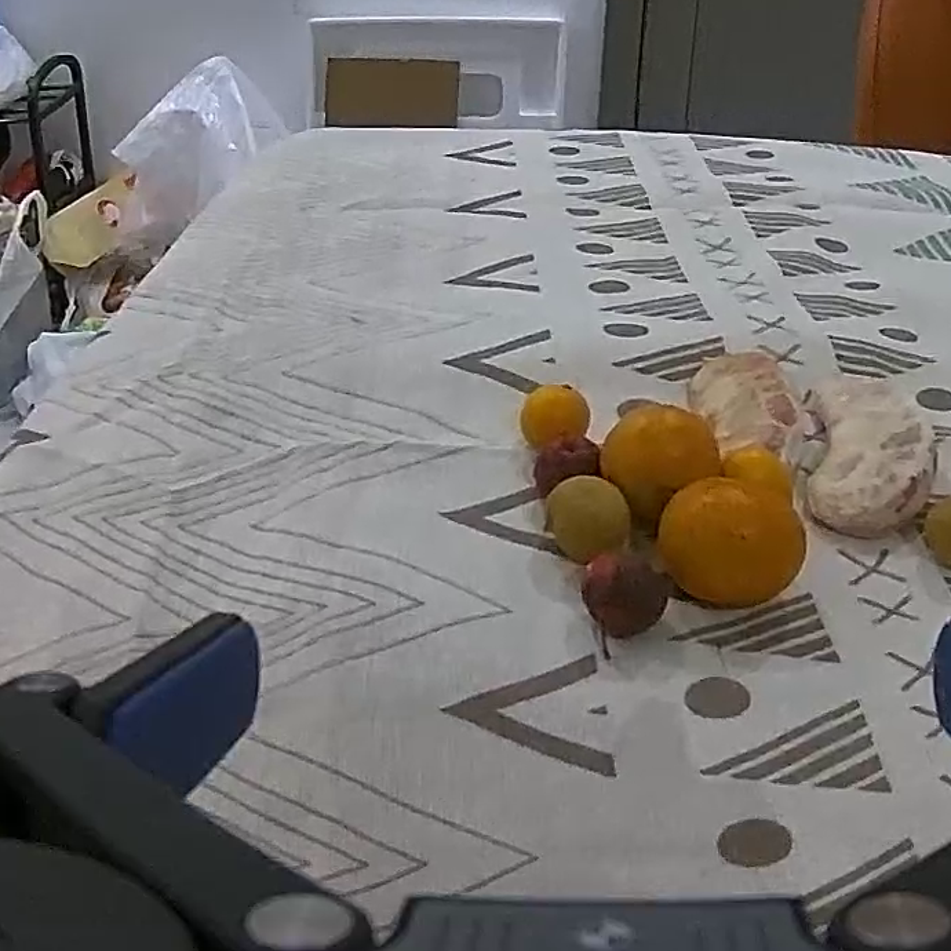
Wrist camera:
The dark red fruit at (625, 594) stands 2.0 cm high.
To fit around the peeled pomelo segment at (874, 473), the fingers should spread 3.9 cm.
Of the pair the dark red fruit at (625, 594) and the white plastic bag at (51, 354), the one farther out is the white plastic bag.
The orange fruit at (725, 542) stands 3.1 cm high.
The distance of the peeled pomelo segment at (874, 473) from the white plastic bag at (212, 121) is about 151.5 cm.
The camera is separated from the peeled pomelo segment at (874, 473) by 33.8 cm.
